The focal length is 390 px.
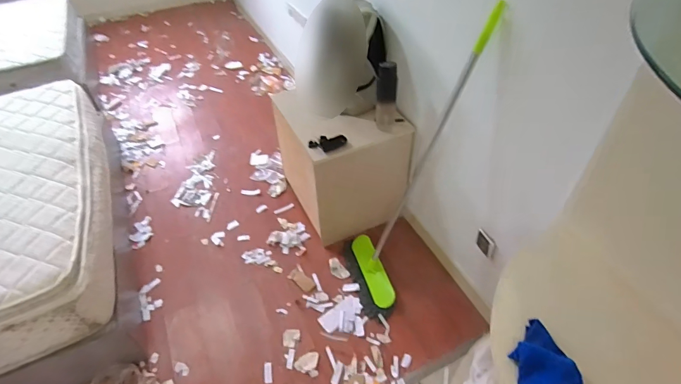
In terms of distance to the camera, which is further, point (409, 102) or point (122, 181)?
point (122, 181)

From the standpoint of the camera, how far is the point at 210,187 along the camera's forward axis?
7.398 ft

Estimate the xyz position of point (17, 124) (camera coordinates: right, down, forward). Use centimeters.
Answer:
(-155.7, -32.5, 189.9)

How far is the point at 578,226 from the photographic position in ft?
3.338

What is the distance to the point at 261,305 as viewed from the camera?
66.92 inches

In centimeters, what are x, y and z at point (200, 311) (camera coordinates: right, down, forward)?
(-59.6, 50.8, 167.7)

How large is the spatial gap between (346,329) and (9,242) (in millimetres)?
1272

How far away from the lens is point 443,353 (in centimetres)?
155.0

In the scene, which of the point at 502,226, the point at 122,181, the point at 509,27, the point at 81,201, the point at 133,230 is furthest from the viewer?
the point at 122,181

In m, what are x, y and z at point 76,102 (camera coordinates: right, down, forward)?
(-1.307, -0.444, 1.954)

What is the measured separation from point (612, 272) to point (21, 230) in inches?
73.02

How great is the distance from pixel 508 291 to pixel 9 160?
2039 mm

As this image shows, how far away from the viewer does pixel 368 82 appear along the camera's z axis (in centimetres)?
163.4

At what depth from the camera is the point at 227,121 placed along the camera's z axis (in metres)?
2.648

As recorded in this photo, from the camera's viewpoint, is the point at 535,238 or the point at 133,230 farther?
the point at 133,230

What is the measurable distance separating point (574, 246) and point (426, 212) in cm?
77.1

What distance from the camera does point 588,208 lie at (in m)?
0.984

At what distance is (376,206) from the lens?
182.3 centimetres

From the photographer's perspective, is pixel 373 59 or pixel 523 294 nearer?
pixel 523 294

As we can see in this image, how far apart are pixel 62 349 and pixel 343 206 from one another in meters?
1.160

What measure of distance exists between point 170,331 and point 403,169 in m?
1.206

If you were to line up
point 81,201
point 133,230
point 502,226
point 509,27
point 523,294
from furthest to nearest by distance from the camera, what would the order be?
point 133,230, point 81,201, point 502,226, point 523,294, point 509,27

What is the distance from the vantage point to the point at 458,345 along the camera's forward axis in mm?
1560
